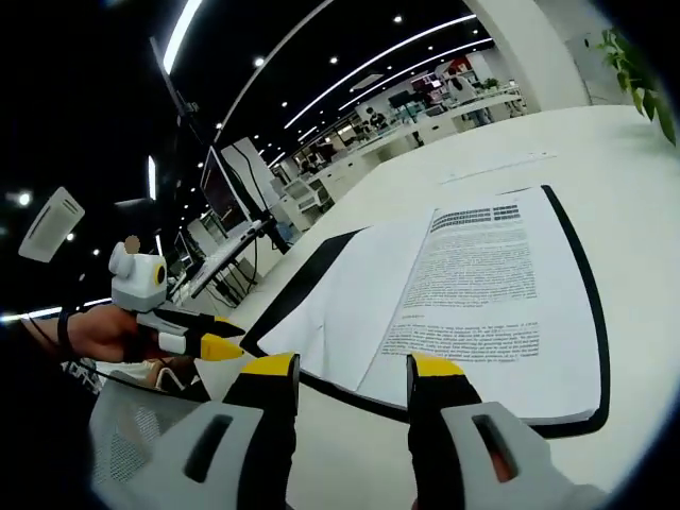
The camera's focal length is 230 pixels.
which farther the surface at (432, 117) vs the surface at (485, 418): The surface at (432, 117)
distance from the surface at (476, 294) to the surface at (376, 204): 43.0 cm
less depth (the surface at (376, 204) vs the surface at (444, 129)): The surface at (376, 204)
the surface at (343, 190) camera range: 281.4 cm
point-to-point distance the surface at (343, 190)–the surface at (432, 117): 154.2 cm
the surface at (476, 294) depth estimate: 17.4 cm
